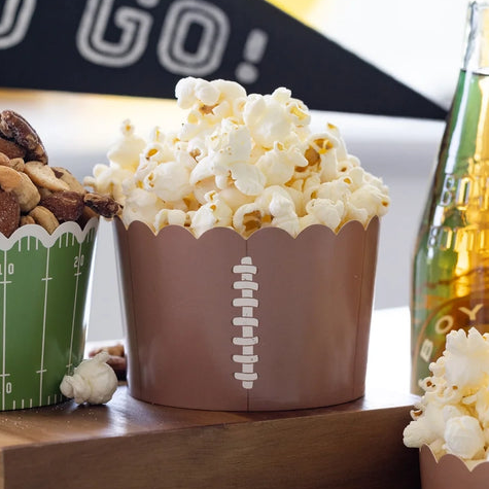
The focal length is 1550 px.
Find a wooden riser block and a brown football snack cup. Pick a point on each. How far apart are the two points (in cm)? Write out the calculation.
Wooden riser block: pixel (166, 483), depth ≈ 48.0 cm
Brown football snack cup: pixel (246, 315), depth ≈ 50.8 cm
Offset in the image plane ≈ 5.7 cm
Depth offset = 50.8 - 48.0 = 2.8 cm
Distance = sqrt(offset in the image plane^2 + depth offset^2) = sqrt(5.7^2 + 2.8^2) = 6.4 cm
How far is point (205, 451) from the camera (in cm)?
48.7
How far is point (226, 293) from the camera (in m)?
0.508
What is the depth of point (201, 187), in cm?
51.4
